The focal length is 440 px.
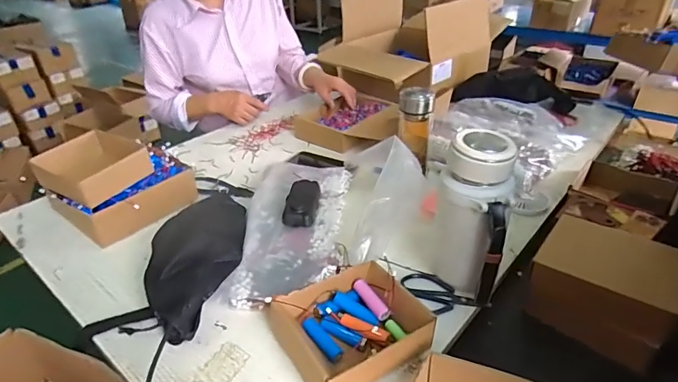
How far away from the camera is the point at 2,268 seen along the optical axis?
206.1 centimetres

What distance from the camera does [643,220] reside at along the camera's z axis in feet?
2.287

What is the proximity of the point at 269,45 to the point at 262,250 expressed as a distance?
2.517 ft

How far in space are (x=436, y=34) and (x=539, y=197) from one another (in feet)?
1.776

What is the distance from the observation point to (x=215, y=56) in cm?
116.3

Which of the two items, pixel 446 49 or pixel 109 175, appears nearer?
pixel 109 175

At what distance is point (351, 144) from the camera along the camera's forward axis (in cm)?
108.0

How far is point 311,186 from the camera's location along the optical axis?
0.761m

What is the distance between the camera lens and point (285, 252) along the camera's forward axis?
0.666 meters

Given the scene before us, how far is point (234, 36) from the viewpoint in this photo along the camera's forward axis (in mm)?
1181

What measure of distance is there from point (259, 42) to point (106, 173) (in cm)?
64.2

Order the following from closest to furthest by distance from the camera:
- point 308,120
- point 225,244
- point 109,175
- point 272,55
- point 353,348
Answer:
point 353,348 < point 225,244 < point 109,175 < point 308,120 < point 272,55

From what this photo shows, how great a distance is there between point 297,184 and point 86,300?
1.187ft

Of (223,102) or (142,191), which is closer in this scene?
(142,191)

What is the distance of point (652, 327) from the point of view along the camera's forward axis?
519 millimetres

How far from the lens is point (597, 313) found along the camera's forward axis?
0.555 meters

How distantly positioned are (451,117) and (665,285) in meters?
0.643

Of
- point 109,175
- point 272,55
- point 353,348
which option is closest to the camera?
point 353,348

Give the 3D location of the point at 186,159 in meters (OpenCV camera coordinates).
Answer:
(-0.351, -0.072, 1.018)

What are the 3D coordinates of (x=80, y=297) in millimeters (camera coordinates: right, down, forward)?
(-383, 157, 653)

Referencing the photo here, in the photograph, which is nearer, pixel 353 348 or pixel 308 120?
pixel 353 348

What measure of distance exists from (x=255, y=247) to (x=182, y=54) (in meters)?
0.732

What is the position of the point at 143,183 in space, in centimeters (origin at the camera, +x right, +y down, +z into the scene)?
(-35.3, -1.3, 79.7)
